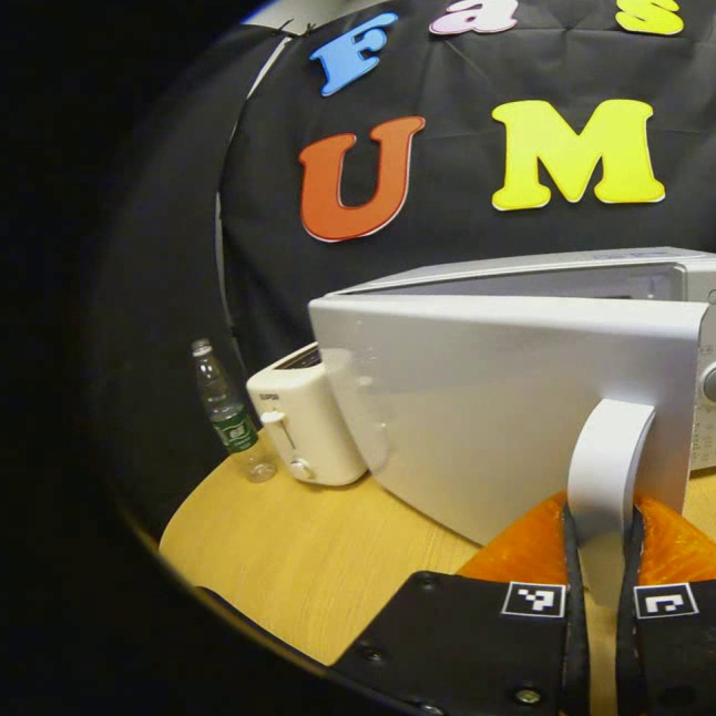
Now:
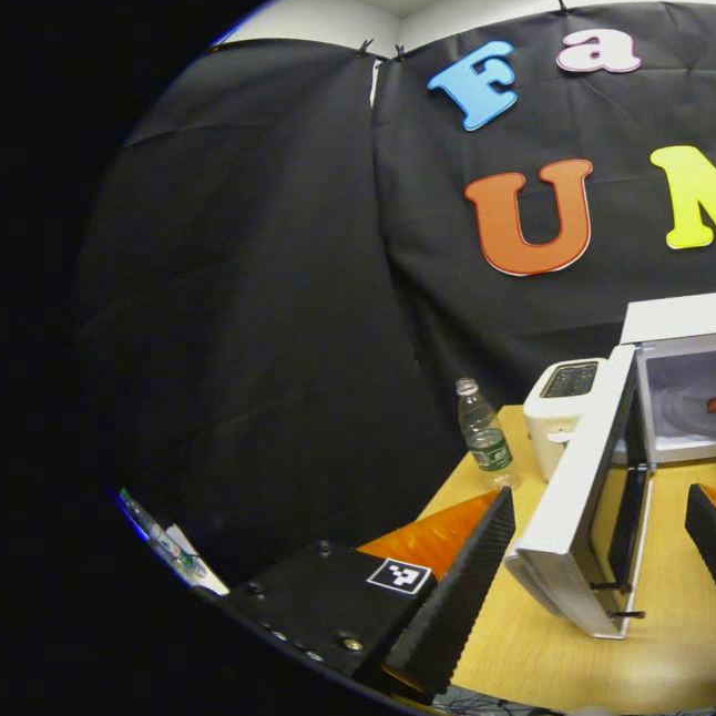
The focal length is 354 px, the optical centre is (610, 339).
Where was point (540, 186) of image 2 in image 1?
[367, 145]
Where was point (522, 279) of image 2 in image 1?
[334, 246]
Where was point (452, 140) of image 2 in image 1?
[307, 105]
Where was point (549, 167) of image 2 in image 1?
[381, 126]
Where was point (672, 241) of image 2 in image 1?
[499, 201]
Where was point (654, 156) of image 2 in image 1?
[497, 111]
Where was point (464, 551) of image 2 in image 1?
on the gripper
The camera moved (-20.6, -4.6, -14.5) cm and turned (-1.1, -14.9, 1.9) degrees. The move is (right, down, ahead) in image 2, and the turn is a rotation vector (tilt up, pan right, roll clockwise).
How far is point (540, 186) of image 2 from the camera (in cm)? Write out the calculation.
In image 1: (367, 145)
Lens distortion: too large to triangulate
Depth by eye ≈ 74.7 cm
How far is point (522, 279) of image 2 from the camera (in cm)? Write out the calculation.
In image 1: (334, 246)
Lens distortion: too large to triangulate
Depth by eye ≈ 79.7 cm
